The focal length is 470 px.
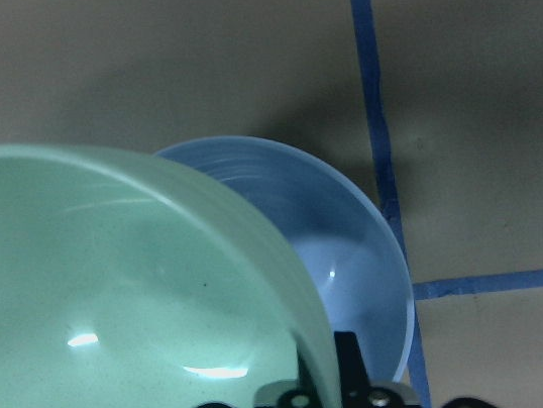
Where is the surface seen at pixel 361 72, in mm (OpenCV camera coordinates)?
(47, -69, 241)

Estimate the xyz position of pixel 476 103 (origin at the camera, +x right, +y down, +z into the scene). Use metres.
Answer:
(0.105, -0.051, 0.234)

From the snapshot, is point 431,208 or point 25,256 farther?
point 431,208

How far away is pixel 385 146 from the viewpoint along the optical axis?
24.6 centimetres

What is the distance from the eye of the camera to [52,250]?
189 millimetres

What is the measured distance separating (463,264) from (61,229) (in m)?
0.200

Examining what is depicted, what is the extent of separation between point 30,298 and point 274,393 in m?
0.115

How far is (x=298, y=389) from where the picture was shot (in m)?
0.120

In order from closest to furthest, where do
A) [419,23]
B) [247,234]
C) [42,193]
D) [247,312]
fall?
[247,234], [42,193], [247,312], [419,23]

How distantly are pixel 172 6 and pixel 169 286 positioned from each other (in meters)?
0.148

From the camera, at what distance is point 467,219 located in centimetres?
24.7

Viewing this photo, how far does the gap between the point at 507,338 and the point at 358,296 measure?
0.305ft

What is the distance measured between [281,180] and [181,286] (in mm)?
72

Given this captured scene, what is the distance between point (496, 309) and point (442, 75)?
0.429ft

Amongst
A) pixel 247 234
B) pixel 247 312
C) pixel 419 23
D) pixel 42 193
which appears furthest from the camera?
pixel 419 23

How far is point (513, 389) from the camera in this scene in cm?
26.2

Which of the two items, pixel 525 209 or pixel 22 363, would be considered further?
pixel 525 209

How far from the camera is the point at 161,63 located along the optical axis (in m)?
0.258

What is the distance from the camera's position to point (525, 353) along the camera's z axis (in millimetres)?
257

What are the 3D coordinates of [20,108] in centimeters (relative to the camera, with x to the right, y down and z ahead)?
(-14.7, -5.6, 27.8)

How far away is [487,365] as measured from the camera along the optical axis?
262 millimetres

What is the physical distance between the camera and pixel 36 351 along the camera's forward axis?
19.1cm

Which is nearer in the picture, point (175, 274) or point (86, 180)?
point (86, 180)
